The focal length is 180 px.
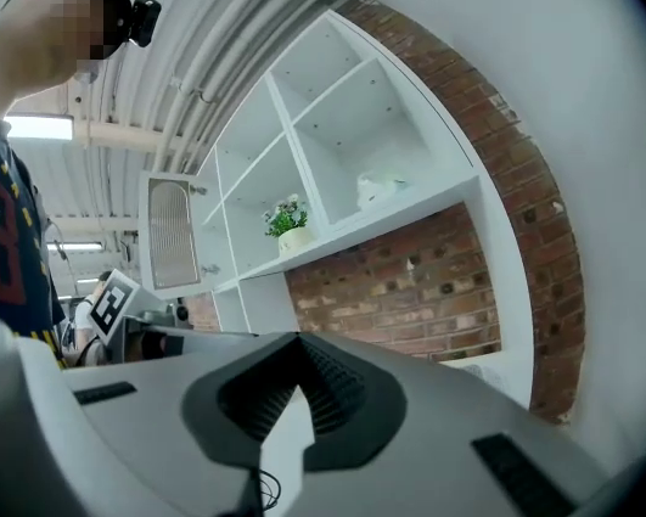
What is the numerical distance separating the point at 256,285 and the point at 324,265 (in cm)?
29.2

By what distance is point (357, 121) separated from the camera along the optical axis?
45.2 centimetres

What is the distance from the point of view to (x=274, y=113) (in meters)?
0.63

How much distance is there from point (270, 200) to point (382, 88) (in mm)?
605

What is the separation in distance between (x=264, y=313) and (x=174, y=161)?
1.80 meters

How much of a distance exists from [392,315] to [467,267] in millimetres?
297

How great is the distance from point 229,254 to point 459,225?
989 mm

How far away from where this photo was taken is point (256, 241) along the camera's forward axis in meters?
0.72

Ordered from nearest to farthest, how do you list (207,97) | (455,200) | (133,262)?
(455,200) → (207,97) → (133,262)

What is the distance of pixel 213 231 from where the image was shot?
85.1 centimetres

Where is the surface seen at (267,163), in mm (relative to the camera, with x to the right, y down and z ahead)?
(-173, -302, 520)

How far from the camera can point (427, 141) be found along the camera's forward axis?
39.2 centimetres

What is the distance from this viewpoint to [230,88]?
875 millimetres

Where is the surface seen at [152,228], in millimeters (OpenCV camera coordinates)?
(-766, -126, 617)

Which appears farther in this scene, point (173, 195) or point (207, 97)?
point (207, 97)

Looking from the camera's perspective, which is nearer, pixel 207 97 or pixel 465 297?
pixel 465 297

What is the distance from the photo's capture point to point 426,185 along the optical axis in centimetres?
27.1

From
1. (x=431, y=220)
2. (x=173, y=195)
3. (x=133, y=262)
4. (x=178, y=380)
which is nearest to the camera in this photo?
(x=178, y=380)

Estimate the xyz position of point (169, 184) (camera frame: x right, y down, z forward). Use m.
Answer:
(-0.787, -0.378, 0.709)

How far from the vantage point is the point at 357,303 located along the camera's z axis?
720 millimetres

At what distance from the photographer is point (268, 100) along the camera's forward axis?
0.55m

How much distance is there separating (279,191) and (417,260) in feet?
1.93

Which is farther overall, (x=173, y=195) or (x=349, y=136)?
(x=173, y=195)
